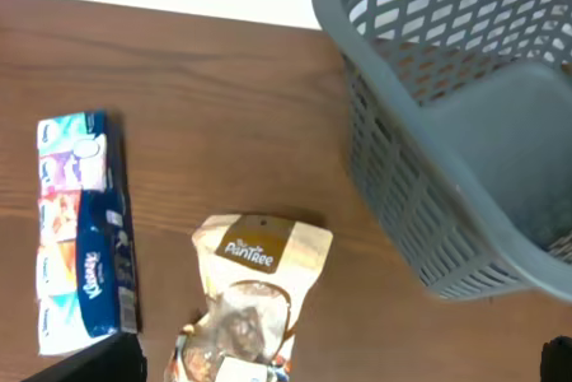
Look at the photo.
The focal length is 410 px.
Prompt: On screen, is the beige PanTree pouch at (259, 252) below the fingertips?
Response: no

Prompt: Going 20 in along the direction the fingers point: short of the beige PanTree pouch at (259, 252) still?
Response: no

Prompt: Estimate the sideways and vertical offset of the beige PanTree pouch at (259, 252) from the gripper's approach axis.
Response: left 3.4 in / down 6.4 in

